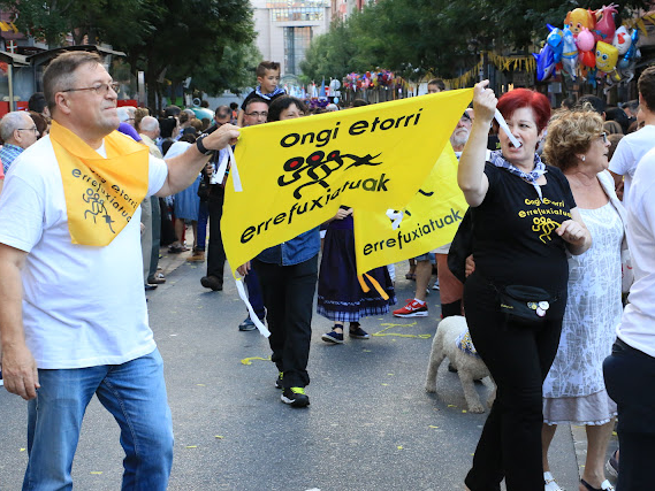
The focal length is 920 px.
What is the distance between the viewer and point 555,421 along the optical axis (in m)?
4.56

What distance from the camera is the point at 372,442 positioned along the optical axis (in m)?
5.40

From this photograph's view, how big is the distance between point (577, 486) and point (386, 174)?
6.20ft

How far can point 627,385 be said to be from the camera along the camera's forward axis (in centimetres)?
303

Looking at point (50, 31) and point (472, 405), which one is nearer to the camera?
point (472, 405)

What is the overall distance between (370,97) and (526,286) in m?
76.2

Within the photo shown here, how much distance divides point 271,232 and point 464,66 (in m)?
36.3

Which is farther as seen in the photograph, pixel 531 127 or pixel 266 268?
pixel 266 268

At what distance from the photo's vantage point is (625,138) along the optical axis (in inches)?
239

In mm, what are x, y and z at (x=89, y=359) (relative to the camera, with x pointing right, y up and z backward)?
(-858, -410, -3299)

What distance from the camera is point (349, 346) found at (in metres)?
7.83

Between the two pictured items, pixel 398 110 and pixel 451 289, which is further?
pixel 451 289

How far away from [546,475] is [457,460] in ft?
2.01

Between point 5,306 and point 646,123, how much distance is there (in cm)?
452

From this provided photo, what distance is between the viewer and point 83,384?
10.9ft

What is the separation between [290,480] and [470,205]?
183 centimetres

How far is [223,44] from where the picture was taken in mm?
40946

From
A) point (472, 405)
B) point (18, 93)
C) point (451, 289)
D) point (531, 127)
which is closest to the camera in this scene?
point (531, 127)

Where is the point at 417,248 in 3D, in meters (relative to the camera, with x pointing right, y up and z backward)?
(0.60, -0.02, -6.11)

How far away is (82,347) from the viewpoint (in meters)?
3.30

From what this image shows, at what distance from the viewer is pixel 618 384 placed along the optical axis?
10.1 feet

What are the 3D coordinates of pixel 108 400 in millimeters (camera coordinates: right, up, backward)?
(-822, -584, -3443)

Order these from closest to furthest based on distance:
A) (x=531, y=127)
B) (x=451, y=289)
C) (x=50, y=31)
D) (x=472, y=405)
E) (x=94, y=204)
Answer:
1. (x=94, y=204)
2. (x=531, y=127)
3. (x=472, y=405)
4. (x=451, y=289)
5. (x=50, y=31)
